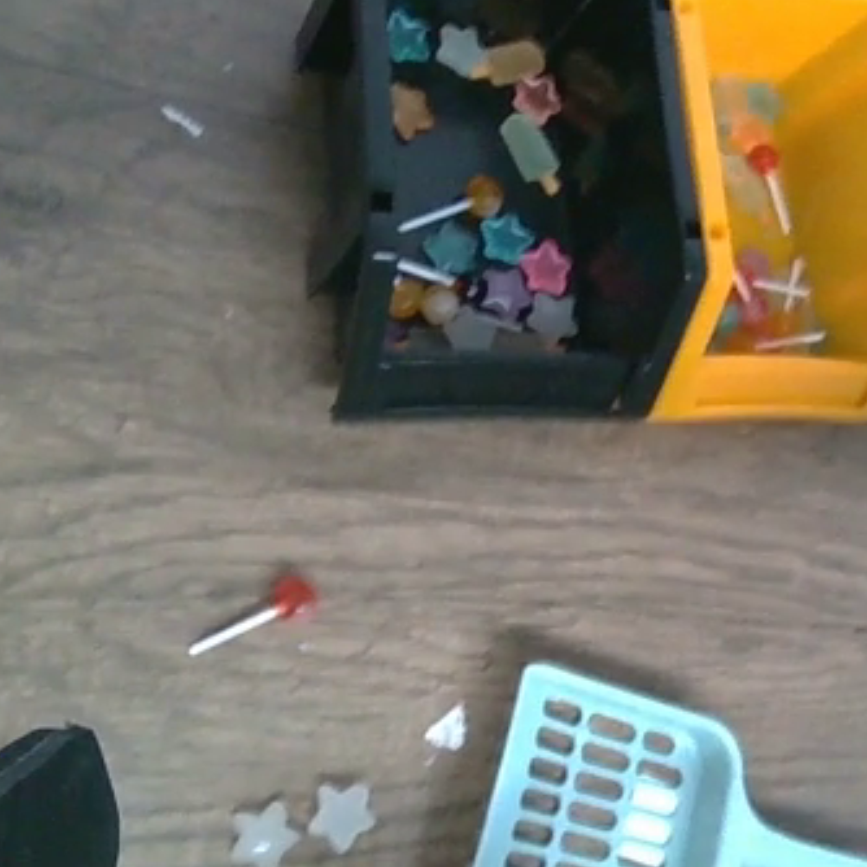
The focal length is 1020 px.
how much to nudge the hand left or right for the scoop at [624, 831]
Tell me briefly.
Probably 0.027 m right.
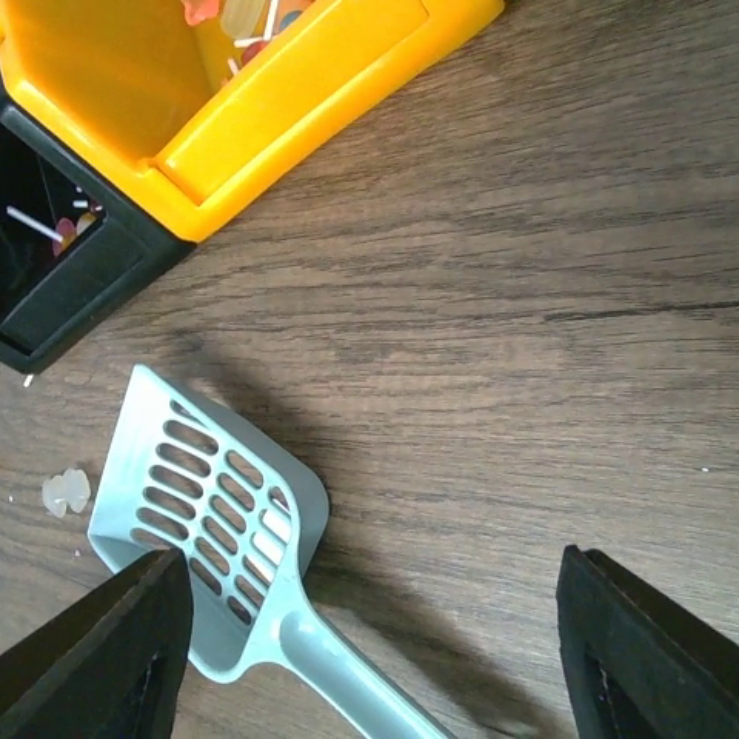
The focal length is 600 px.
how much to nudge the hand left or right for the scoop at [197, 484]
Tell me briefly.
Probably 0.072 m left.
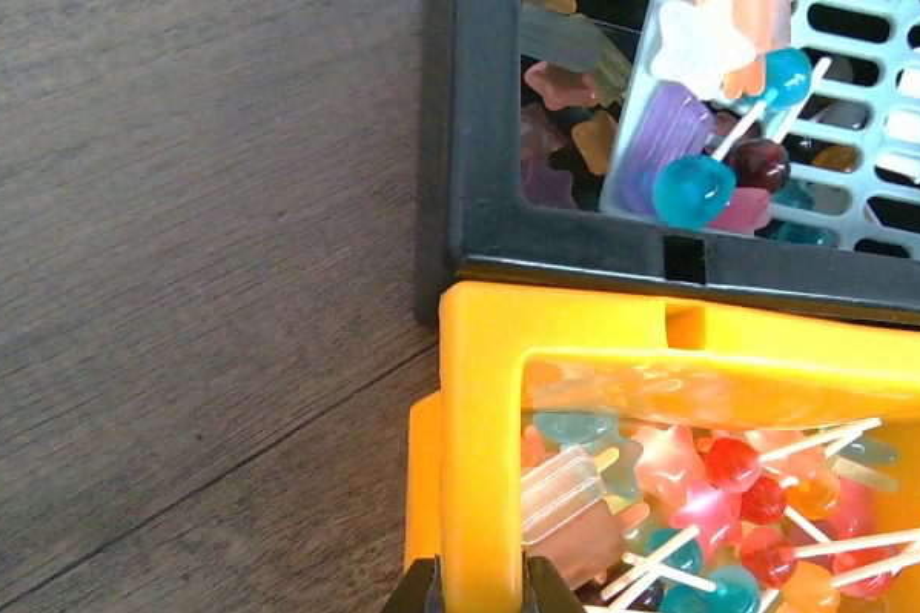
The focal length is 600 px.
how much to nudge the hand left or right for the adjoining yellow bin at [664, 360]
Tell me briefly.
Probably 0.026 m right.
